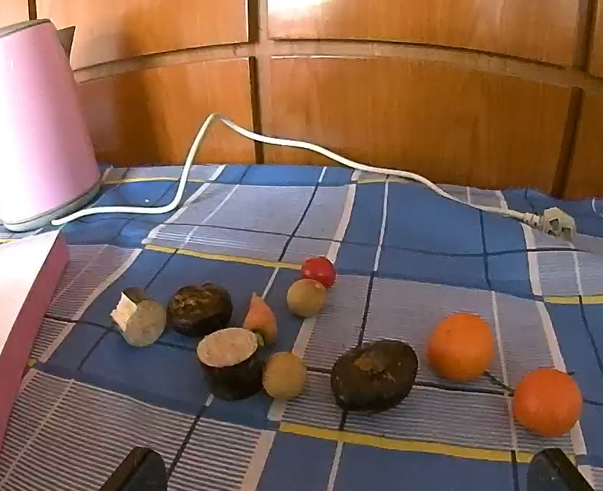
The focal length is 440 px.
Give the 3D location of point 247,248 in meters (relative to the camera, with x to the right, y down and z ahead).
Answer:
(-0.046, 0.002, 0.380)

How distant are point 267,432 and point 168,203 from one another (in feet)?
1.05

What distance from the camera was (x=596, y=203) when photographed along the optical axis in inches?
18.20

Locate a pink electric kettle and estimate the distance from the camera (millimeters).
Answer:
(24, 121), 408 millimeters

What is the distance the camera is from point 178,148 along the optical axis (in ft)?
1.94

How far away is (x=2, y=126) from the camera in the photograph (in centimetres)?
40.0

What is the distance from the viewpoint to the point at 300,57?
49.9 cm

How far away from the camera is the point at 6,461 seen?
186mm

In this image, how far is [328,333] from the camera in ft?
0.93

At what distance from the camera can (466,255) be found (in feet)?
1.18

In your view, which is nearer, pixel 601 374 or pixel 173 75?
pixel 601 374

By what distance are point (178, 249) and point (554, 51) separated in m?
0.46

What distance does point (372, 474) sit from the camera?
7.38 inches

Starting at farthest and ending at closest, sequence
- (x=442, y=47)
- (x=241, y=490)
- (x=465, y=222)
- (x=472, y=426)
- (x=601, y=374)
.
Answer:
(x=442, y=47) → (x=465, y=222) → (x=601, y=374) → (x=472, y=426) → (x=241, y=490)

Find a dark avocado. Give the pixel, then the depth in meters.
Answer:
(374, 375), 0.213 meters

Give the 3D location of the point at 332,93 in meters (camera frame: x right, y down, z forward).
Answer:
(0.033, -0.185, 0.510)

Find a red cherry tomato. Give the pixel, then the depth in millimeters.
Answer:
(318, 271), 317 millimeters

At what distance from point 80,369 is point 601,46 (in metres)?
0.60

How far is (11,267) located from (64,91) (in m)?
0.21

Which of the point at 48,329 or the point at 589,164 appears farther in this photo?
the point at 589,164
